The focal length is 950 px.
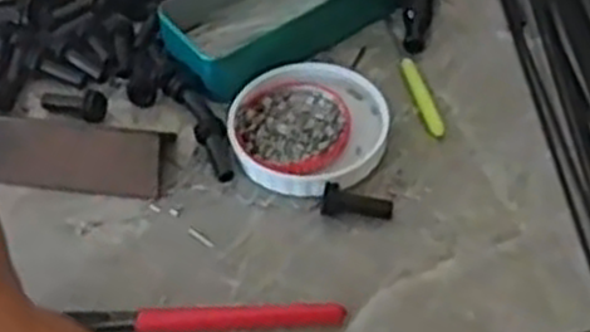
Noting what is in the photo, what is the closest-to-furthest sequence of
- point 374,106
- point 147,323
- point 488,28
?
point 147,323
point 374,106
point 488,28

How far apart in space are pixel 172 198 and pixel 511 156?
0.19 meters

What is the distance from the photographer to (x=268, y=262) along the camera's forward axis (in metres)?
0.49

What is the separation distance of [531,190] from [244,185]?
15.9 cm

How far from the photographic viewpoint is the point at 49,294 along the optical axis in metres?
0.50

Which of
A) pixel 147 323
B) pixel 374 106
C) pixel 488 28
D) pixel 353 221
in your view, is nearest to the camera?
pixel 147 323

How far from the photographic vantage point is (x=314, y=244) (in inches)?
19.80

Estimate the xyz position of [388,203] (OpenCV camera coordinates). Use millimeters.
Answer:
(51, 20, 511)

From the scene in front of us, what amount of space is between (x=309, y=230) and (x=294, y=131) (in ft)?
0.23

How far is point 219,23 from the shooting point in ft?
2.04

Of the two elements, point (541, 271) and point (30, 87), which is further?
point (30, 87)

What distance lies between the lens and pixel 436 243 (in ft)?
1.65

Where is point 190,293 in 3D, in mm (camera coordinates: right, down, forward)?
(-54, 66, 485)

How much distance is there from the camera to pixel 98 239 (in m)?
0.51

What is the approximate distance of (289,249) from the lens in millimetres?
500

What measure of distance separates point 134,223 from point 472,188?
0.19 m

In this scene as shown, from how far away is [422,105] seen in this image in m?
0.56

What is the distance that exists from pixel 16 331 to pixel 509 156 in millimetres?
310

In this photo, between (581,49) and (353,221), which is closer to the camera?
(353,221)

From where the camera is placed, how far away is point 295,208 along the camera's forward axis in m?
0.52

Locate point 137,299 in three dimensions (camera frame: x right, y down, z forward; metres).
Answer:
(-0.082, 0.069, 0.487)

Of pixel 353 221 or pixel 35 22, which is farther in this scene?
pixel 35 22

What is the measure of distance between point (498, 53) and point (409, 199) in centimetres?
13.6
